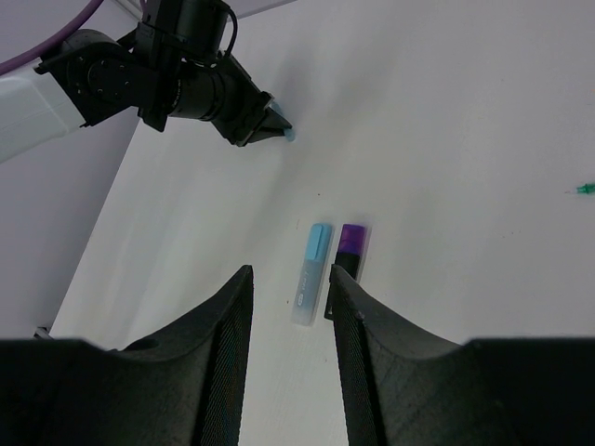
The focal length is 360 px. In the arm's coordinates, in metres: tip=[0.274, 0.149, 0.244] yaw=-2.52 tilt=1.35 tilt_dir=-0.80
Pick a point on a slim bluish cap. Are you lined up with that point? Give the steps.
Slim bluish cap: at (319, 241)
Where the gripper would land if lowered vertically: (436, 338)
Gap right in the picture: about -0.106 m
Gap up in the picture: about 0.114 m
Picture right, in the arm's axes = (cos(yaw), sin(yaw)) = (cos(-2.52), sin(-2.52)) = (-0.813, -0.582)
Picture up, in the arm's axes = (-sin(yaw), cos(yaw)) = (0.582, -0.813)
Move = gap right * picture right + gap up * picture up = -0.106 * (-0.813, -0.582) + 0.114 * (0.582, -0.813) = (0.153, -0.031) m
Target = tip + move = (0.274, 0.149) + (0.153, -0.031) = (0.427, 0.118) m
Distance to move = sqrt(0.153^2 + (-0.031)^2) = 0.156 m
Lined up (within 0.02 m)? 0.156 >= 0.02, so no
